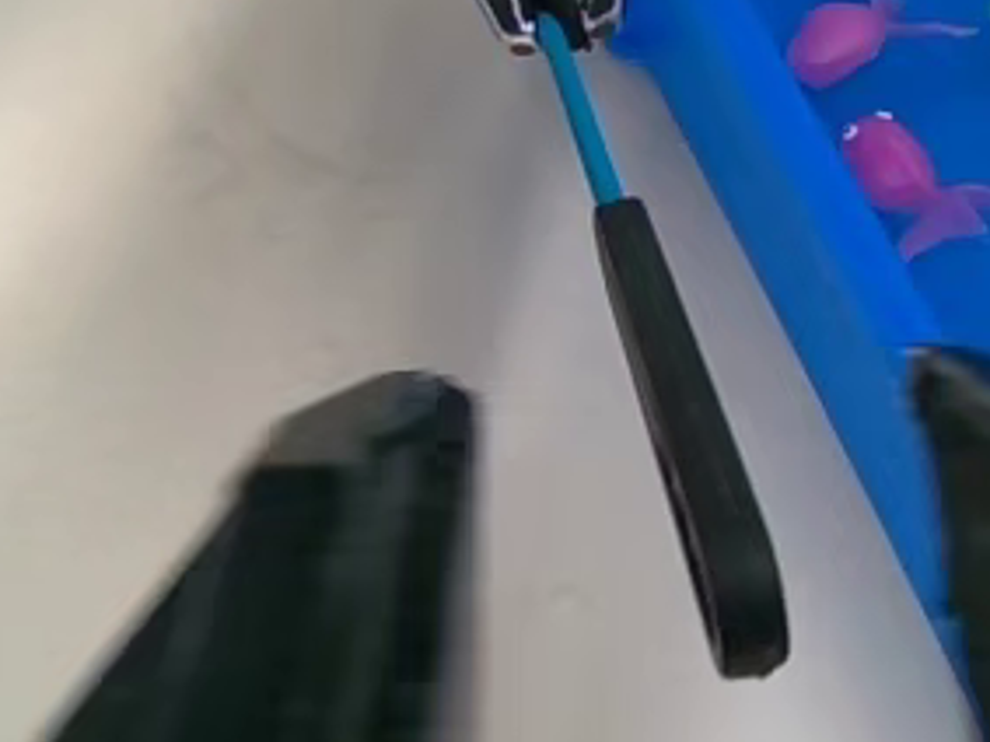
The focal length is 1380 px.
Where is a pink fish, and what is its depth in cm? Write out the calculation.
Pixel: (897, 176)
Endpoints: (898, 124), (965, 235)
Size in the image = √((965 - 898)² + (235 - 124)²) = 130 px
Real size ≈ 2.6 cm
Depth = focal length · real size / size in the image = 1380 · 2.6 / 130 = 27.6 cm
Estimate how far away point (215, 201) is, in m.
0.330
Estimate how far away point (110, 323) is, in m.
0.313
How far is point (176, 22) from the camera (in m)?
0.366
